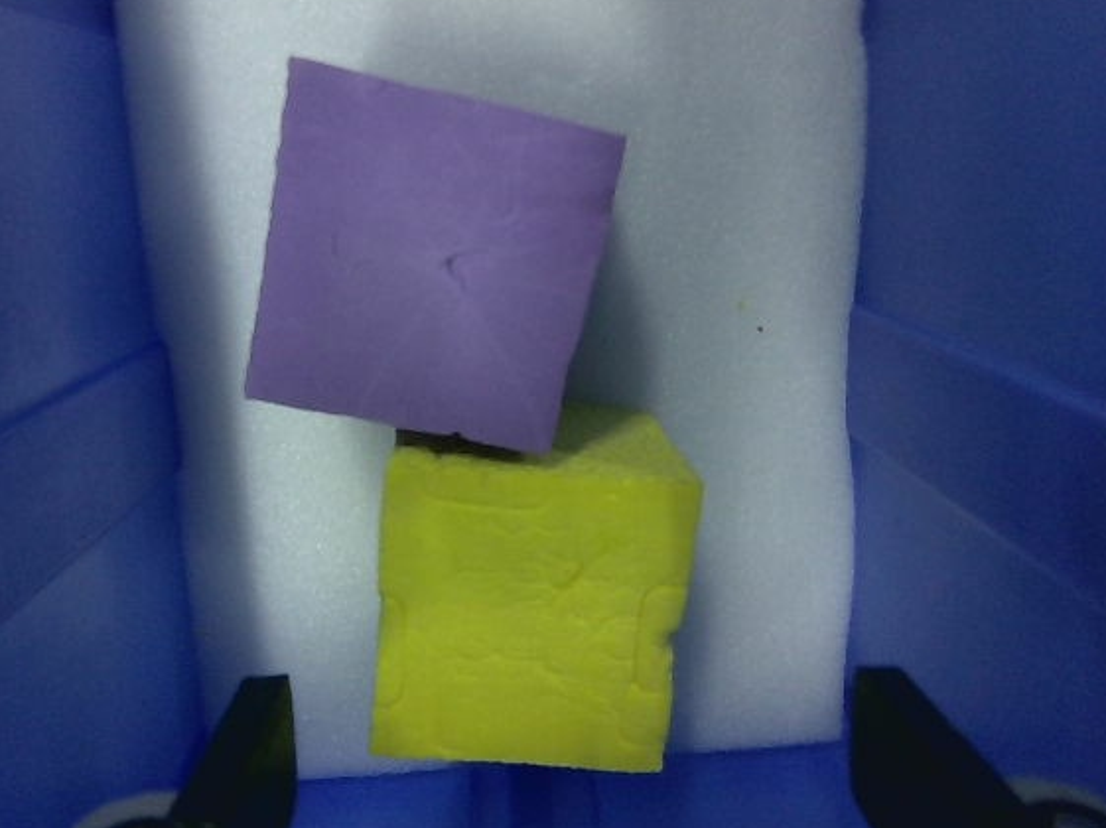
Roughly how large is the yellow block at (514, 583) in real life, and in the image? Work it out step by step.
Real span ≈ 5.8 cm
Edge pixels: (379, 575), (686, 595)
Apparent span = √((686 - 379)² + (595 - 575)²) = 308 px
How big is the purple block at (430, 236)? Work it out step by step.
Real span ≈ 5.9 cm
Edge pixels: (393, 425), (458, 96)
Apparent span = √((458 - 393)² + (425 - 96)²) = 335 px
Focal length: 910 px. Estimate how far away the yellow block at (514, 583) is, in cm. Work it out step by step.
Depth = focal length · real span / apparent span = 910 · 5.8 / 308 = 17.1 cm
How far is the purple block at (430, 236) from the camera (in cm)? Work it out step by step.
Depth = focal length · real span / apparent span = 910 · 5.9 / 335 = 16.0 cm
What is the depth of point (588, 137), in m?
0.16
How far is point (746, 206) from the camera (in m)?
0.22
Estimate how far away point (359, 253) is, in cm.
15.9
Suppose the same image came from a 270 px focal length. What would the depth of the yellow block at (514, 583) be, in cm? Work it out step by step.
Depth = focal length · real span / apparent span = 270 · 5.8 / 308 = 5.1 cm
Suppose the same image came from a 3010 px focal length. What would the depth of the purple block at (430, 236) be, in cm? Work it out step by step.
Depth = focal length · real span / apparent span = 3010 · 5.9 / 335 = 53.0 cm
